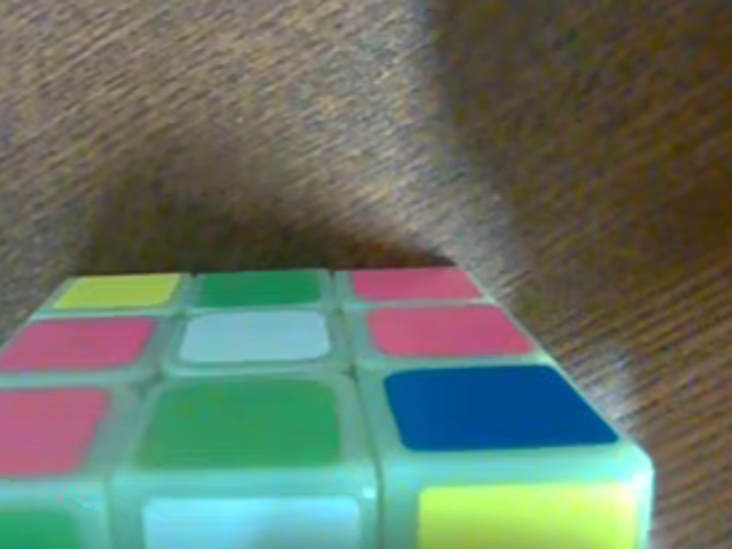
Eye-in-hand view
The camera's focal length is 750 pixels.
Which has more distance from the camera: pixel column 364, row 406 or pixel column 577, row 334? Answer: pixel column 577, row 334
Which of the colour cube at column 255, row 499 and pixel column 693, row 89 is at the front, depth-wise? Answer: colour cube at column 255, row 499
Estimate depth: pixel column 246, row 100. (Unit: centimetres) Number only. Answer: 10.0
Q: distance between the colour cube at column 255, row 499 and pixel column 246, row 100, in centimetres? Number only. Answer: 6.2
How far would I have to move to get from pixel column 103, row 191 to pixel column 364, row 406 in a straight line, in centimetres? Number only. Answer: 5.6
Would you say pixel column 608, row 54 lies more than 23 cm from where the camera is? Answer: no
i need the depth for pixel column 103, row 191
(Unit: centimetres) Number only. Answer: 10.0
